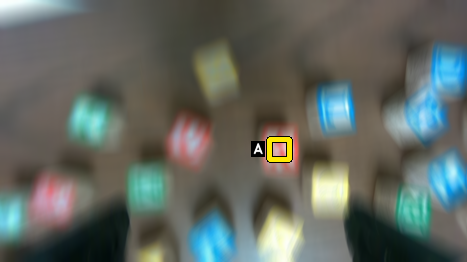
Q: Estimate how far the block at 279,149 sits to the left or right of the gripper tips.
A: 3.7 cm right
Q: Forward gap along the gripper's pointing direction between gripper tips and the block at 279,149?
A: 9.8 cm
